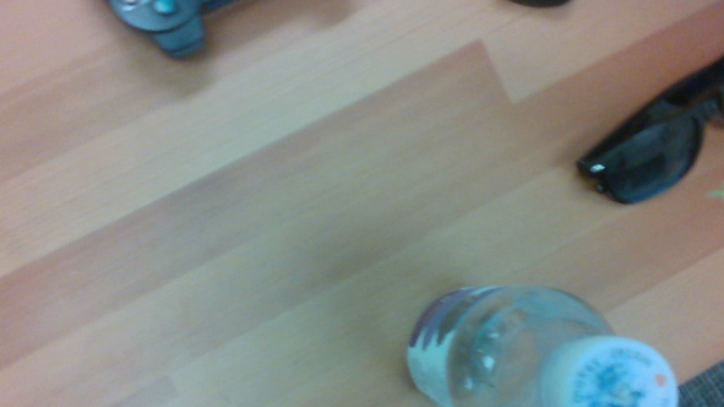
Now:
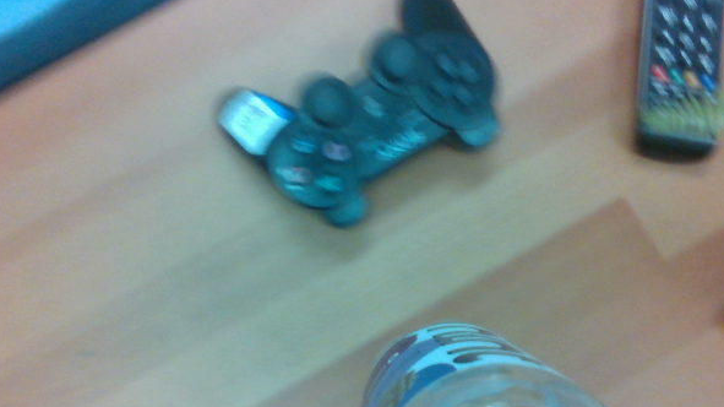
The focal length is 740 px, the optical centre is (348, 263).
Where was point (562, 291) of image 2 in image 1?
[408, 138]
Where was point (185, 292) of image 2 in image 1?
[9, 130]
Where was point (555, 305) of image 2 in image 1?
[400, 153]
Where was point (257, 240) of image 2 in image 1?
[87, 77]
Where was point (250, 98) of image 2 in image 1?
out of view
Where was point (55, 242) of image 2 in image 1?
out of view
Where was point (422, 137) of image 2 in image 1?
out of view
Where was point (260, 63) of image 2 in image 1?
out of view
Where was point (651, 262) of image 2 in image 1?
[496, 111]
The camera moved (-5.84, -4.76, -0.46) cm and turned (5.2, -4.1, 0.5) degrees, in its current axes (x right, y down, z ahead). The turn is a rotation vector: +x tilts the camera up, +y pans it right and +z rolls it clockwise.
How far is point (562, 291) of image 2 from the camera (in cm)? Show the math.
Match in image 1: (408, 138)
Lens distortion: small
Corrected for the turn = (408, 138) rotated by (-5.2, 4.1, -0.5) degrees = (460, 205)
Parallax in x = 460 − 562 = -102 px
Pixels from centre = 460 − 348 = 112 px
Depth = (focal length × move right − pixels from centre × move ahead) / parallax = (740 × (-5.84) − 112 × (-0.46)) / (-102) = (-4321.6 − (-51.52)) / (-102) = -4270.08 / (-102) = 41.9 cm
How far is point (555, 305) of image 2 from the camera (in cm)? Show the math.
Match in image 1: (400, 153)
Lens distortion: small
Corrected for the turn = (400, 153) rotated by (-5.2, 4.1, -0.5) degrees = (452, 220)
Parallax in x = 452 − 555 = -103 px
Pixels from centre = 452 − 348 = 104 px
Depth = (focal length × move right − pixels from centre × move ahead) / parallax = (740 × (-5.84) − 104 × (-0.46)) / (-103) = (-4321.6 − (-47.84)) / (-103) = -4273.76 / (-103) = 41.5 cm
